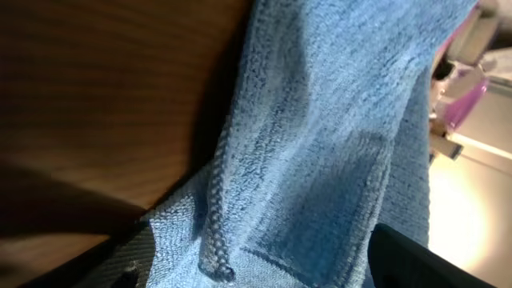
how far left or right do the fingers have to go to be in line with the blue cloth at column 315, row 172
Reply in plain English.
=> Compared with the fingertips, the blue cloth at column 315, row 172 sits off to the side by 3.3 cm right.
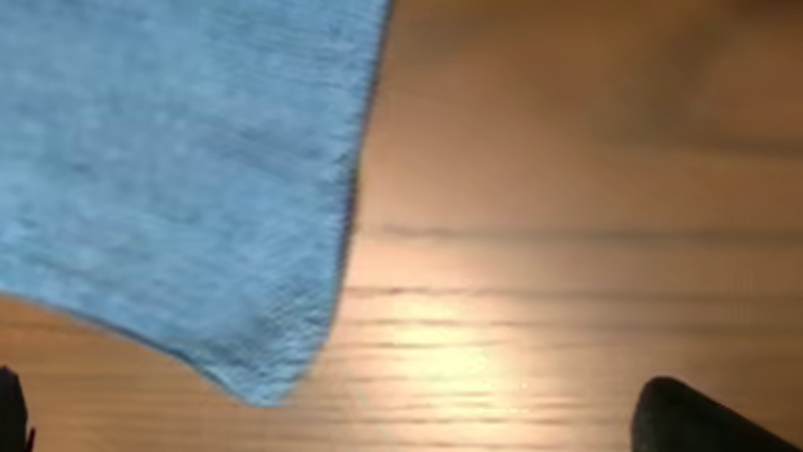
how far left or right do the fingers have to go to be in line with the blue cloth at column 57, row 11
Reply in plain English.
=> Compared with the fingertips, the blue cloth at column 57, row 11 sits off to the side by 9.2 cm left.
